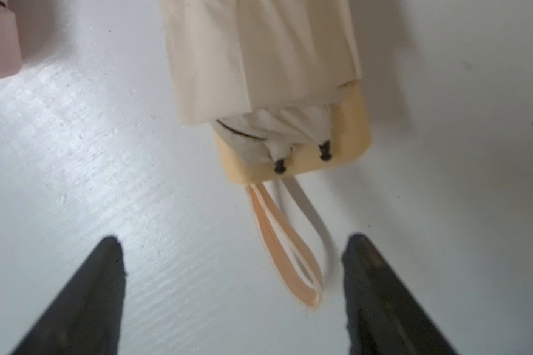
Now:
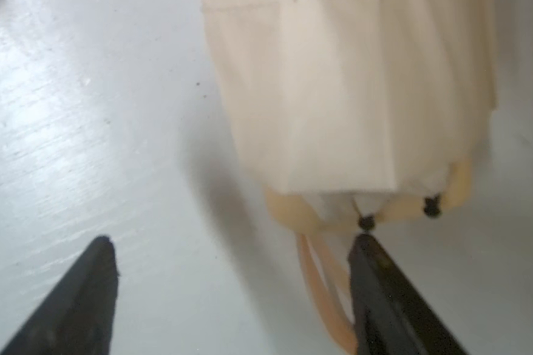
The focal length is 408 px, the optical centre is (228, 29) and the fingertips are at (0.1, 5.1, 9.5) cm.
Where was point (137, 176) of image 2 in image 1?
[183, 155]
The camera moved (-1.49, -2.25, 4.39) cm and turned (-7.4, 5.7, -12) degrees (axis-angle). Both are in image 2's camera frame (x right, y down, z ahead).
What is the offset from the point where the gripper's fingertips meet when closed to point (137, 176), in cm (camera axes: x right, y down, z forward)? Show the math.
Match in image 1: (183, 155)
Lens distortion: small
Without the rotation = (183, 155) rotated by (7.4, -5.7, 12) degrees = (124, 85)
Shift in y = 85 - 176 = -91 px
Pixels from centre = 85 - 29 = 56 px
Depth = (focal length · move down - pixels from centre · move ahead) / shift = (408 · (-2.25) - 56 · 4.39) / (-91) = (-918 - 245.84) / (-91) = -1163.84 / (-91) = 12.8 cm
Right of the camera ≈ -2.8 cm
Down from the camera ≈ 4.3 cm
Offset = (right, down, depth) - fingertips = (-2.8, 4.3, 12.8) - (0.1, 5.1, 9.5) = (-2.9, -0.8, 3.3) cm
If I closed now, would that point be between the fingertips? no
